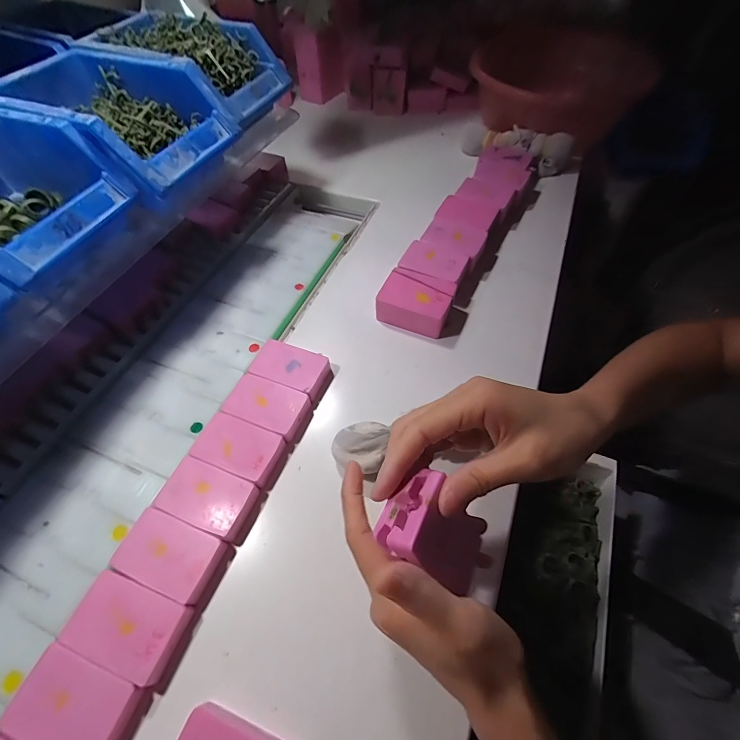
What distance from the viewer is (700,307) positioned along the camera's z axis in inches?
29.78

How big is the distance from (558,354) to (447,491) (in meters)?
0.756

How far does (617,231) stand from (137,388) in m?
0.833

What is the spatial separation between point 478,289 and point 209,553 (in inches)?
14.35

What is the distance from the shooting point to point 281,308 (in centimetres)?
41.0

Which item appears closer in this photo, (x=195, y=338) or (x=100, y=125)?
(x=100, y=125)

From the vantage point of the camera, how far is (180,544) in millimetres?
268

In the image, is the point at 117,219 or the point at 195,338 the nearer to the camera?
the point at 117,219

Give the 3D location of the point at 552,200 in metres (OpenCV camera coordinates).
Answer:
(0.252, -0.234, 0.509)

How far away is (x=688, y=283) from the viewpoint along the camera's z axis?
2.449 ft

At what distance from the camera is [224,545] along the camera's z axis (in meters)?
0.273

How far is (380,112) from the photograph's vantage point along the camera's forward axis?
661mm

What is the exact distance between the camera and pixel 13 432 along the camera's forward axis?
339 millimetres

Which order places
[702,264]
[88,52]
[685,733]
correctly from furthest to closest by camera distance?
[702,264]
[88,52]
[685,733]

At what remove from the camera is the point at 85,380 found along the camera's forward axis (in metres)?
0.373

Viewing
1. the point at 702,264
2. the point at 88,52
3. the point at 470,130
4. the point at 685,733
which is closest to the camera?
the point at 685,733

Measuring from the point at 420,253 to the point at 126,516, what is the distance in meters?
0.370

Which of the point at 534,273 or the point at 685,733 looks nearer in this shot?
the point at 685,733

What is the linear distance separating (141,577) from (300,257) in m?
0.353

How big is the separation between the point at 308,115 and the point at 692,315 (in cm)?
87.4

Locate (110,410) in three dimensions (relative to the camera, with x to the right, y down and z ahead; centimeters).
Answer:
(-24.1, 3.7, 34.3)

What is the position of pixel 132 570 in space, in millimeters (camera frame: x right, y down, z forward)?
(-167, 141, 259)

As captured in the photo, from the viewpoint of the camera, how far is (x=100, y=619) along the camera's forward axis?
9.55 inches
